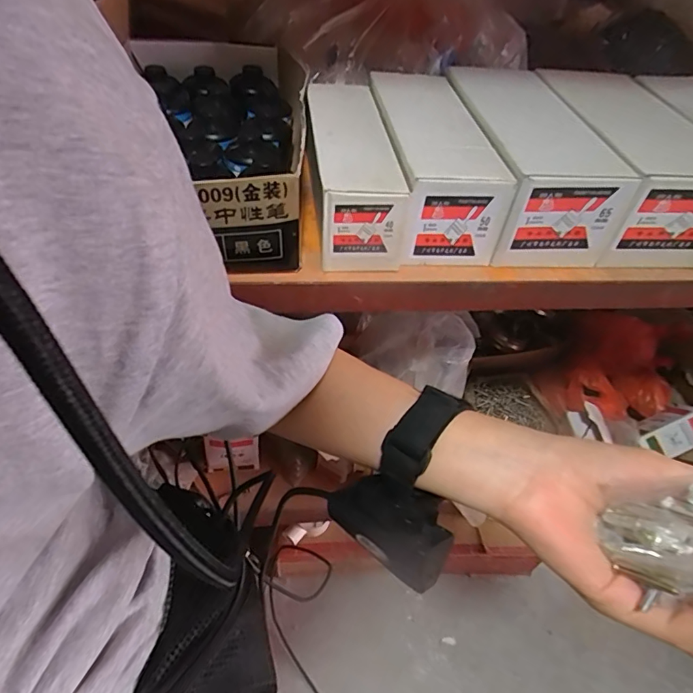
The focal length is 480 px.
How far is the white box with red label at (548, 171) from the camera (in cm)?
44.8
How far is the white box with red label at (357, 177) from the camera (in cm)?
42.2
